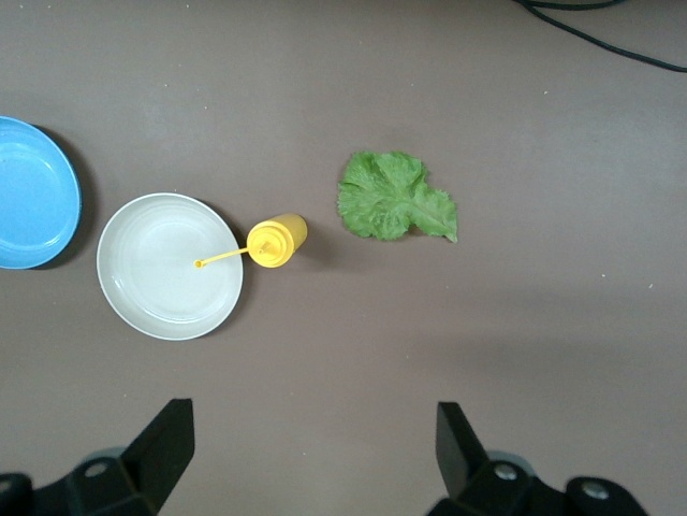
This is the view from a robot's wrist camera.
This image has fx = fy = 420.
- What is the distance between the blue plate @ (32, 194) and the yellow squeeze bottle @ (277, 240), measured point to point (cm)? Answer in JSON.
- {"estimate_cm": 38.8}
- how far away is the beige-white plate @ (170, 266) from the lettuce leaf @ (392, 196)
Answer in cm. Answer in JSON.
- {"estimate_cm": 31.4}
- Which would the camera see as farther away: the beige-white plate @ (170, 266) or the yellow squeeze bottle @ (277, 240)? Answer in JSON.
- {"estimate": "beige-white plate"}
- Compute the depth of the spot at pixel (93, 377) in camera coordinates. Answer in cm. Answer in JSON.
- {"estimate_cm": 60.5}
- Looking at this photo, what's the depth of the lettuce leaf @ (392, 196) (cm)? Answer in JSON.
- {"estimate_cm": 53.1}
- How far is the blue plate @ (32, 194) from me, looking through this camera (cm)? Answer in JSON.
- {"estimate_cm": 55.1}
